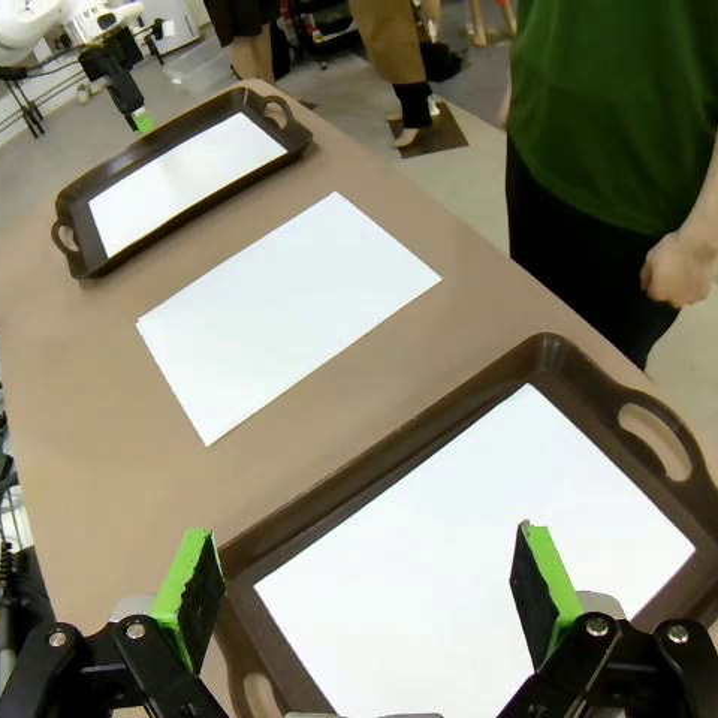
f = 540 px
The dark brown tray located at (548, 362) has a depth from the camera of 46.8 cm.
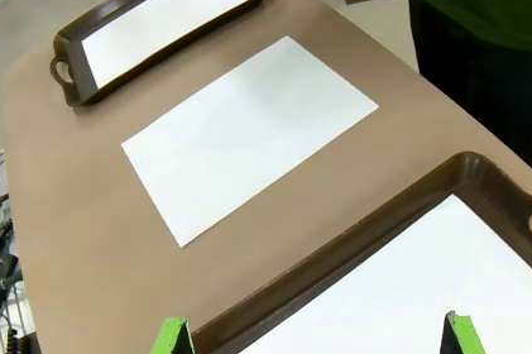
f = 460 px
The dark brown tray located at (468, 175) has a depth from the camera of 47.0 cm.
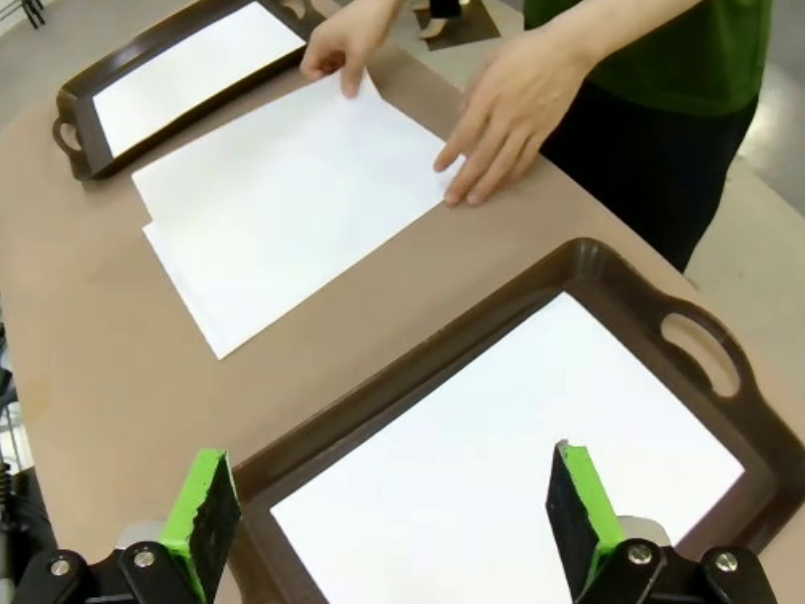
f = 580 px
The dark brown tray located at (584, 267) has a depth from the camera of 47.0 cm.
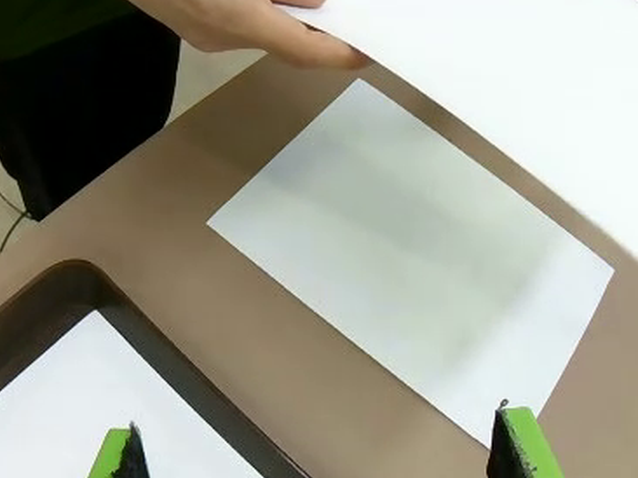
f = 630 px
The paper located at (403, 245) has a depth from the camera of 50.1 cm.
